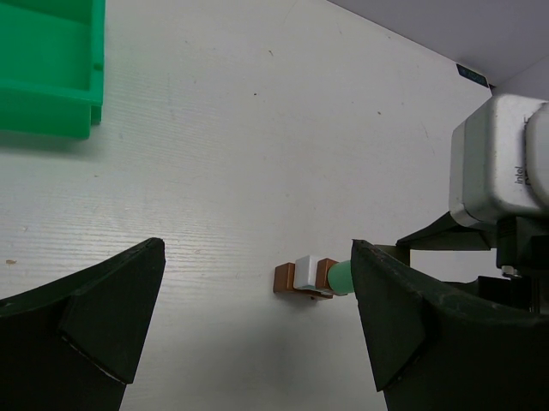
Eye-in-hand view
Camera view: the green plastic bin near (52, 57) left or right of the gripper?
Going by the photo, left.

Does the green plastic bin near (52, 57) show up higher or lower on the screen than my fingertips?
In the frame, the green plastic bin near (52, 57) appears higher than the fingertips.

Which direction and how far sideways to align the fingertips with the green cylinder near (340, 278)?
About 7.0 centimeters to the right, I think.

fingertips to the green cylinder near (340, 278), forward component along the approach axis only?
That'd be 6.3 centimeters.

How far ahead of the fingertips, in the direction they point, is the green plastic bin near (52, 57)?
Roughly 25.6 centimeters ahead of the tips.

